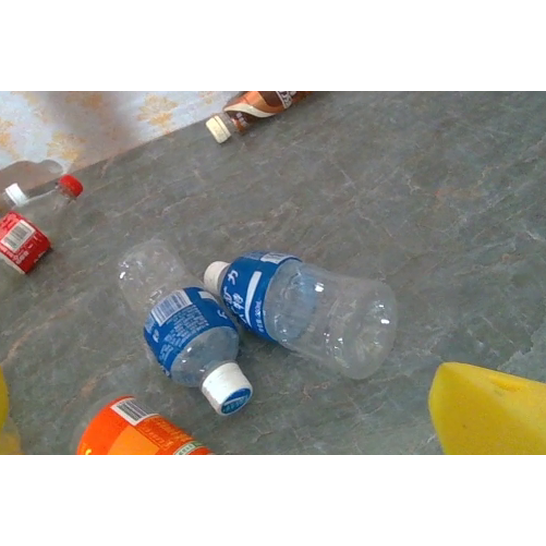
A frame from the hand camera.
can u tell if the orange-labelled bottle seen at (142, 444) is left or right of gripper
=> left
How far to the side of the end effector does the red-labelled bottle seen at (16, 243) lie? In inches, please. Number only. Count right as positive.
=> -8.8
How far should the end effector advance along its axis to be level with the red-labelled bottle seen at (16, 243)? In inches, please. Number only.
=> 13.7
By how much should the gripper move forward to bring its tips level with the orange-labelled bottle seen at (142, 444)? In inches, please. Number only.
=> 4.3
